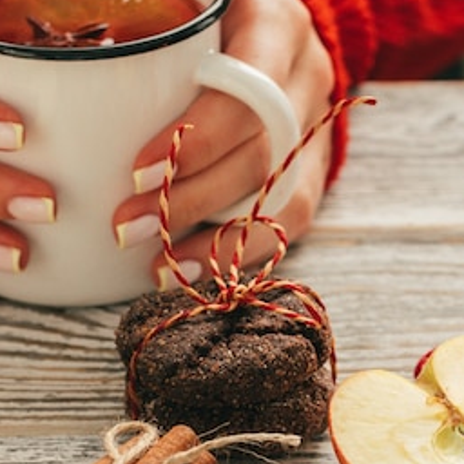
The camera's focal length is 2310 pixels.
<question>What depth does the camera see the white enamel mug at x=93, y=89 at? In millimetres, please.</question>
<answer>It's about 633 mm away.</answer>
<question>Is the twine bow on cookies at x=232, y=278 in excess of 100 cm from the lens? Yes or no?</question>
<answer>No.</answer>
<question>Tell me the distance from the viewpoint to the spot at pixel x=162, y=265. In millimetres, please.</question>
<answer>Looks like 676 mm.</answer>
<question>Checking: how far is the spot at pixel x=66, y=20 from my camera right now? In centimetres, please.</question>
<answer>Maybe 67.3 cm.</answer>
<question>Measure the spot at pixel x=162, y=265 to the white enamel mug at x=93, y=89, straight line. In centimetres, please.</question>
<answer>roughly 6.7 cm</answer>
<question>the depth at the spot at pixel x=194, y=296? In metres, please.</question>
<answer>About 0.622 m from the camera.</answer>
